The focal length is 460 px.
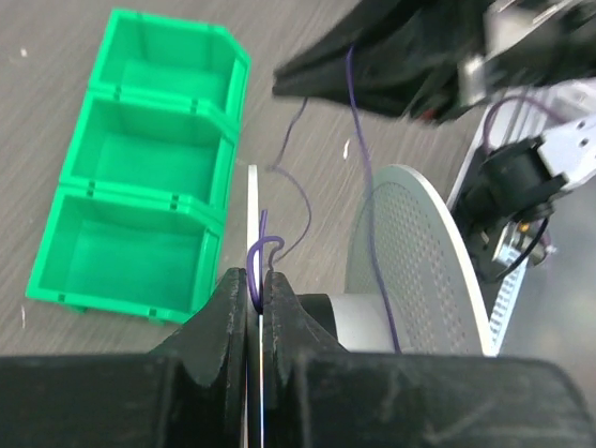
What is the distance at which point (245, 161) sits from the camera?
1.982ft

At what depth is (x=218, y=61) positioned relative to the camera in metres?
0.61

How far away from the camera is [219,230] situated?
526 mm

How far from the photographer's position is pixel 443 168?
2.161ft

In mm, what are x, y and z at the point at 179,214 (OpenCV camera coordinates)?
(-129, -10, 490)

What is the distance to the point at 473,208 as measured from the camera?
0.60 metres

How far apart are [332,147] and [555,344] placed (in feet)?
1.24

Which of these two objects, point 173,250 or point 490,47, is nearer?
point 490,47

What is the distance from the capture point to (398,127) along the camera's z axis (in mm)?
668

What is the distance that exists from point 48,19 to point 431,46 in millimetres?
621

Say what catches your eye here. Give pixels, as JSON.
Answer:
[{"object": "thin purple-dark cable", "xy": [249, 263]}]

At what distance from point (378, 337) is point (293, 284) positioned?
36.5cm

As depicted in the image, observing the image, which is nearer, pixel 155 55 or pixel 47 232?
pixel 47 232

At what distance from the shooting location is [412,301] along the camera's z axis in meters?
0.18

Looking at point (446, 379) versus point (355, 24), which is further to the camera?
point (355, 24)

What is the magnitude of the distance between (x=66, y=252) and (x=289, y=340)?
47.8 cm

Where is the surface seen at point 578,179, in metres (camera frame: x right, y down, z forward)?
(0.278, -0.045, 0.483)

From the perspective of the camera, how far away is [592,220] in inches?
26.79
